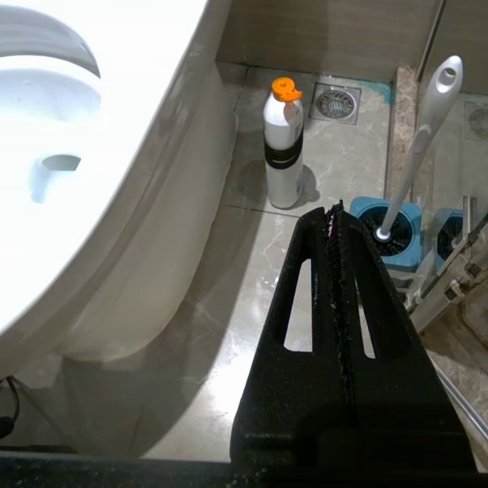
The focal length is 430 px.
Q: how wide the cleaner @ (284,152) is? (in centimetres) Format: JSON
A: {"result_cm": 5.9}
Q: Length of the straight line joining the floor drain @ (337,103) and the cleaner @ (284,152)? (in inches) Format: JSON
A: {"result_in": 12.6}
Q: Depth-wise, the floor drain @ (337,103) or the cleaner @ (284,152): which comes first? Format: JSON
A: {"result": "cleaner"}
